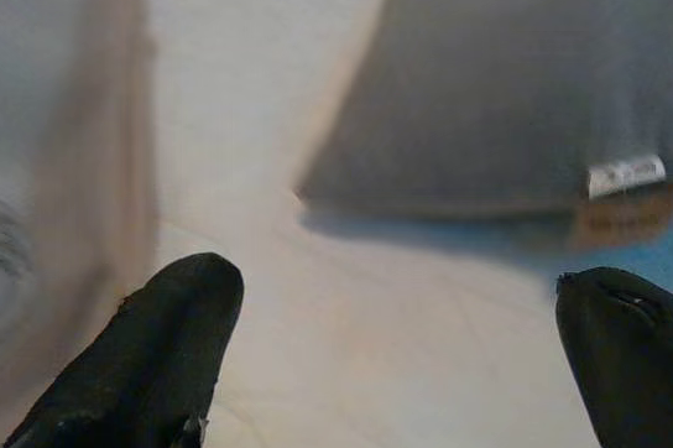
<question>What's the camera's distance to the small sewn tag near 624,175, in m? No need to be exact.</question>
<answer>roughly 0.23 meters</answer>
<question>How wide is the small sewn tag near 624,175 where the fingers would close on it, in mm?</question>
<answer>roughly 14 millimeters</answer>
